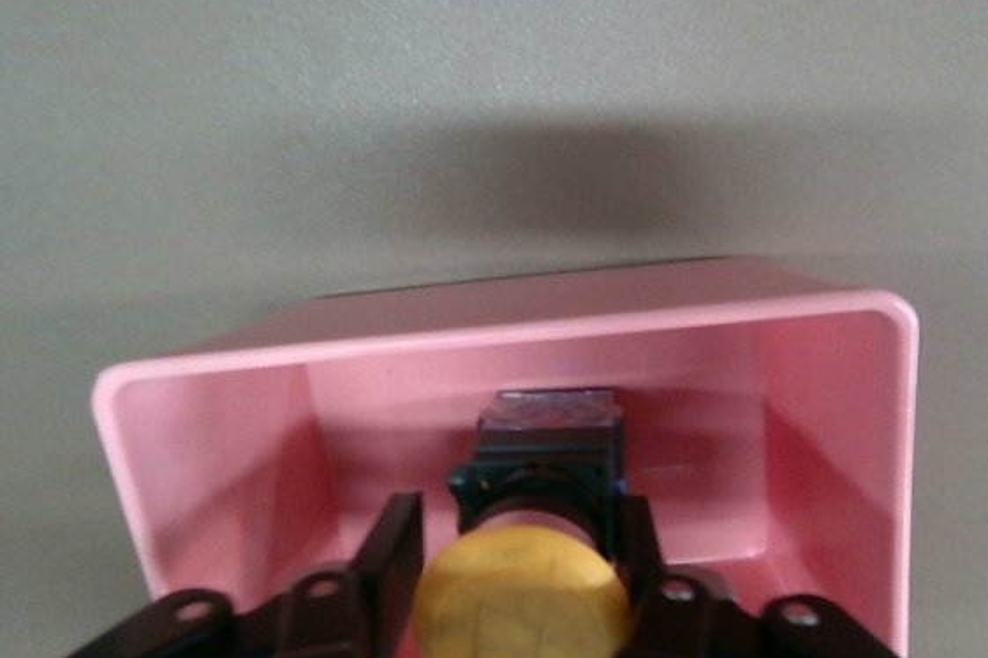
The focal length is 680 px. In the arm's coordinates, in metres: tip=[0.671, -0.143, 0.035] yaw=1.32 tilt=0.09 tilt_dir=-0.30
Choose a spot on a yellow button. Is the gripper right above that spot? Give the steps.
Yellow button: pixel (523, 611)
Going straight down, the gripper lands at: (523, 535)
Offset right in the picture ≈ 0.003 m
Offset up in the picture ≈ 0.014 m, ignoring height (the point only appears below the landing spot because of the viewpoint)
Picture right, in the arm's axes = (cos(yaw), sin(yaw)) = (cos(1.32), sin(1.32)) = (0.248, 0.969)
Picture up, in the arm's axes = (-sin(yaw), cos(yaw)) = (-0.969, 0.248)
Move = offset right × picture right + offset up × picture up = 0.003 × (0.248, 0.969) + 0.014 × (-0.969, 0.248) = (-0.013, 0.006) m
Goal = tip + move = (0.671, -0.143) + (-0.013, 0.006) = (0.658, -0.137) m
Distance to move = √((-0.013)² + 0.006²) = 0.014 m
Lined up (within 0.02 m)? 0.014 < 0.02, so yes
